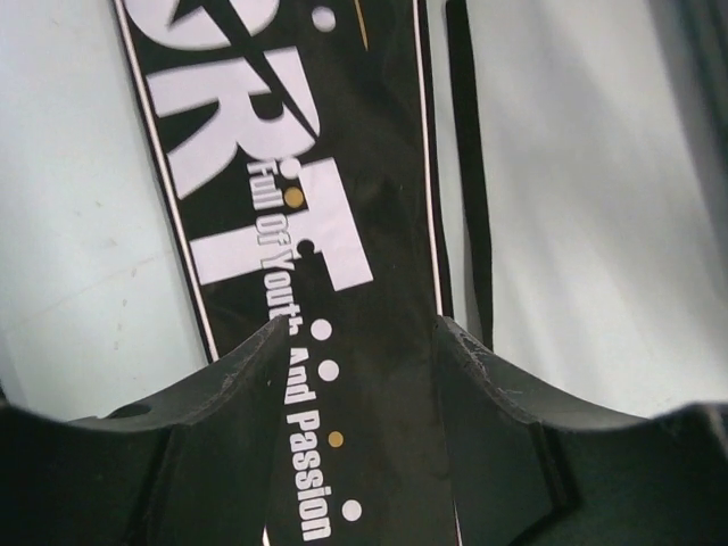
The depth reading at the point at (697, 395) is 32.7 centimetres.
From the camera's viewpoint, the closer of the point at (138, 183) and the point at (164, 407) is the point at (164, 407).
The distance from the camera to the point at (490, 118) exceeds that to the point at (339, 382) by 8.4 centimetres.
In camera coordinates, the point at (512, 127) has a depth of 34.5 centimetres.
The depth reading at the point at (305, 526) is 24.0 centimetres.
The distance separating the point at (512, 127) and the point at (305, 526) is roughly 31.0 centimetres.
